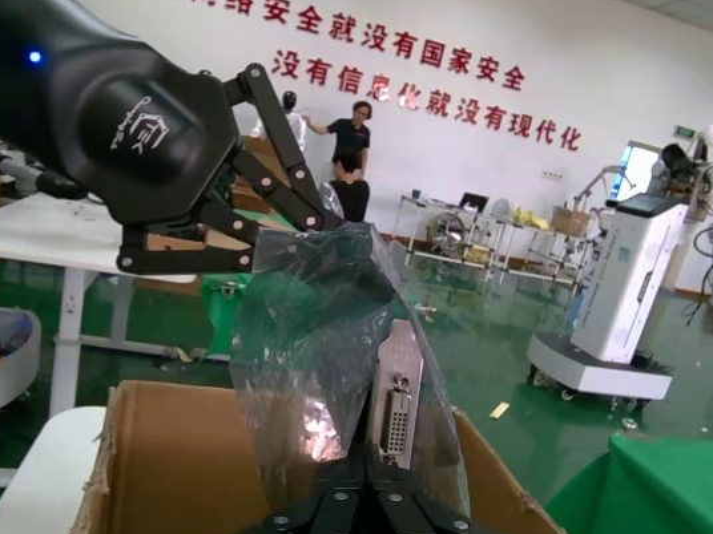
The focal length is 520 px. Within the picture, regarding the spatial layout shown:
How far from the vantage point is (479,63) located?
223.06 inches

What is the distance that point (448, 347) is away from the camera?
331.6 cm

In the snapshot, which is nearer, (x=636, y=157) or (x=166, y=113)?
(x=166, y=113)

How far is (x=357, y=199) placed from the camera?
4597 millimetres

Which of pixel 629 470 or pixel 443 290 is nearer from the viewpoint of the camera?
pixel 629 470

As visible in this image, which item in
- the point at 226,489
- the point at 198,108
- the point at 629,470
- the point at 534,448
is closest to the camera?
the point at 198,108

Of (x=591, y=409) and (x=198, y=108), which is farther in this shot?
(x=591, y=409)

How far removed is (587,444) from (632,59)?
16.645 ft

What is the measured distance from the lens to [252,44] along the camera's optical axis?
5.213m

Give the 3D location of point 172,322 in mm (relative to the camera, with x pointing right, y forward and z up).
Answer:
(-983, 2737, -294)

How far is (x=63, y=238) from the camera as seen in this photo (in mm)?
1366

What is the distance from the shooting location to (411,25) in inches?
215.33

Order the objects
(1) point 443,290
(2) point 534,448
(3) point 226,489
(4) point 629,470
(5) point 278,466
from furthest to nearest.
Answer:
(1) point 443,290
(2) point 534,448
(4) point 629,470
(3) point 226,489
(5) point 278,466

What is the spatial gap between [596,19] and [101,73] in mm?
6698

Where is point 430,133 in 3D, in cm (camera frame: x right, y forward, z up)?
(81.0, 579.0, 147.5)

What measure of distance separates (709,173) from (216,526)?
3.121m

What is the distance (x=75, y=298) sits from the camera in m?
1.398

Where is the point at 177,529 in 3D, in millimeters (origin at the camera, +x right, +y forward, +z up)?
(-156, 446, -230)

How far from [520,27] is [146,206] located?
627.6 centimetres

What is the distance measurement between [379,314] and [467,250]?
5.618 m

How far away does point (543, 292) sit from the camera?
532.0 cm

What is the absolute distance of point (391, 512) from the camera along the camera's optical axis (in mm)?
110

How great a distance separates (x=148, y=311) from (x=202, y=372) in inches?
28.52
